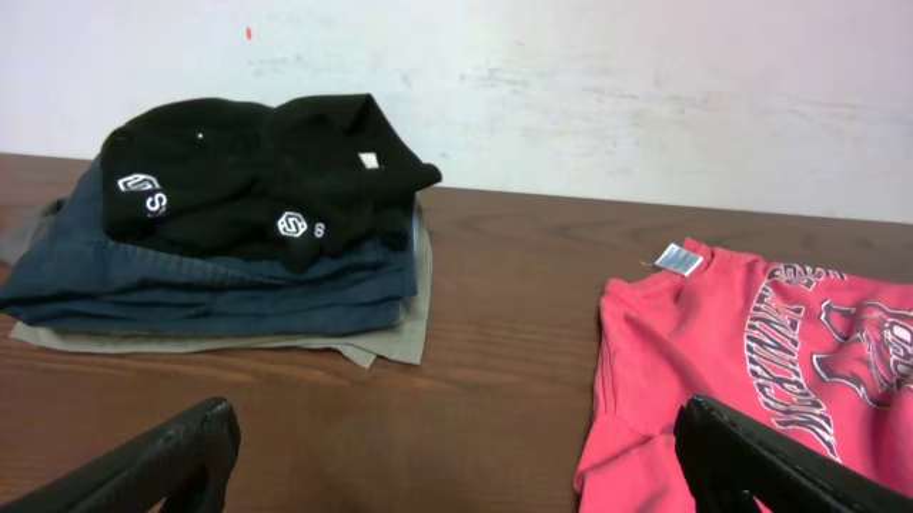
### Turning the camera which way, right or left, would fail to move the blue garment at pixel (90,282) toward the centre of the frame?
right

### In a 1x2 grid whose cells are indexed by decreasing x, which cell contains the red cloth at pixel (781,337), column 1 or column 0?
column 0

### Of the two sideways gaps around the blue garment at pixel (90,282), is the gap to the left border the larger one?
no

